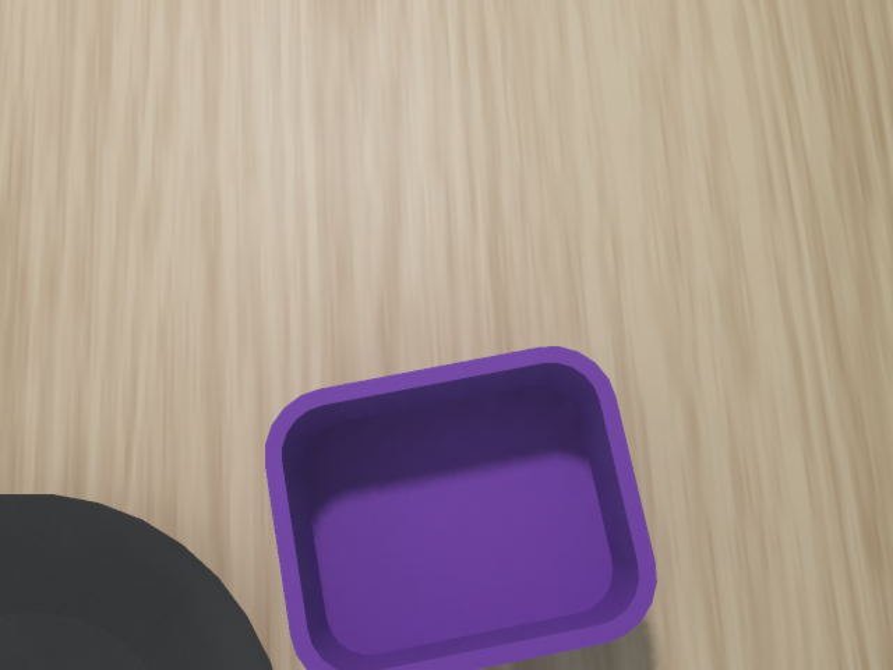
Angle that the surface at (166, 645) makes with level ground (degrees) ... 19
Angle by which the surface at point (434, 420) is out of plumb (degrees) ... 90
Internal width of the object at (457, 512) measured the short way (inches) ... 4.0
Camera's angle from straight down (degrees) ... 13
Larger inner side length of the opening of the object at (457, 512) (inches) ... 5.0
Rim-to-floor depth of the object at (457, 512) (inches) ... 2.1
